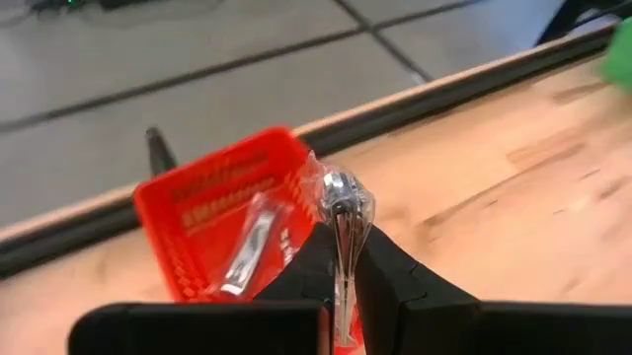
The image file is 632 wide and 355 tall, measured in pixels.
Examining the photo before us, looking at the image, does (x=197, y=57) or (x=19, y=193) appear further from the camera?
(x=197, y=57)

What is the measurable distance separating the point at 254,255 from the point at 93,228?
0.122 m

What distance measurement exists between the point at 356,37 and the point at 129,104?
1.366 m

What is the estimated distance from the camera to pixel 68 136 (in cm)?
148.5

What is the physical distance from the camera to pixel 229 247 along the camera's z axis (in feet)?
0.778

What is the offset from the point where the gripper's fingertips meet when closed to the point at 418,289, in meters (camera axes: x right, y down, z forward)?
(0.009, 0.002, -0.048)

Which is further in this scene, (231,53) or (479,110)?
(231,53)

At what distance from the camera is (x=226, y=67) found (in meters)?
1.801

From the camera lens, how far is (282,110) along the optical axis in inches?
62.76

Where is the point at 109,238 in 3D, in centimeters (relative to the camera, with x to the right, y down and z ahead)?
(-15.9, 4.4, 24.2)

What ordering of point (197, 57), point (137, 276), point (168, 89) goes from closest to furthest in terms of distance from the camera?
point (137, 276)
point (168, 89)
point (197, 57)

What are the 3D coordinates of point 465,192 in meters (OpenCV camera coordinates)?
(0.128, 0.011, 0.277)

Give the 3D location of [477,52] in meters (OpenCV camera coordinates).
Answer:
(0.977, -0.784, 1.942)

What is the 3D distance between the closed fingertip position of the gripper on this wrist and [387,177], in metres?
0.183

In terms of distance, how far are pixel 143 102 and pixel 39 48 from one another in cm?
91.2

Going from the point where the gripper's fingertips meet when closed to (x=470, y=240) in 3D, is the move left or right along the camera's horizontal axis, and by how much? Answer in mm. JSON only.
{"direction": "right", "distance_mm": 110}

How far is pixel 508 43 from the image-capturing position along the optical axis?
6.590ft

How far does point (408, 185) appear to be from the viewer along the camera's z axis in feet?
0.916

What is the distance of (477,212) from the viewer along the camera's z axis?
26.5 cm

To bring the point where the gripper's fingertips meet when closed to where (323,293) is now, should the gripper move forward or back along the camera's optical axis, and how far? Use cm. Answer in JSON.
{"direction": "back", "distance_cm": 5.0}

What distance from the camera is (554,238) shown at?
0.829 ft

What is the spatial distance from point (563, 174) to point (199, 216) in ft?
1.053

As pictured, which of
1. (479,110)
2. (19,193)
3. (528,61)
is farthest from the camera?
(19,193)

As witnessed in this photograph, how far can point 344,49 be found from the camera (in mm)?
1928

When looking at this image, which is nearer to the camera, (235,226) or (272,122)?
(235,226)

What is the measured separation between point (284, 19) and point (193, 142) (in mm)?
1177

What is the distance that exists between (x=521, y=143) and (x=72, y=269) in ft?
1.314
